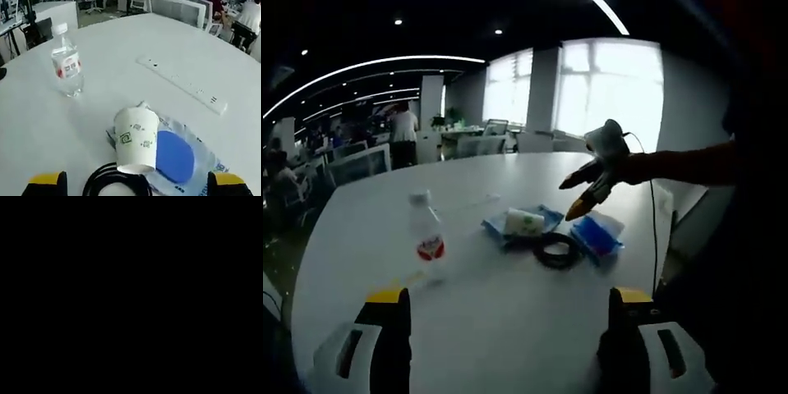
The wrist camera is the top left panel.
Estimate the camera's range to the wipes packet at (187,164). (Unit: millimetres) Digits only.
223
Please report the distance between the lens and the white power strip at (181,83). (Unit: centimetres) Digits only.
40.0
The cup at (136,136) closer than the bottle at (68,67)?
yes
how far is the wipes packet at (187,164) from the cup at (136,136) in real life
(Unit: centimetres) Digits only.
11.3
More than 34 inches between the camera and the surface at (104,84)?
no
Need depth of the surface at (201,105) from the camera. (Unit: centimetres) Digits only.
34.5
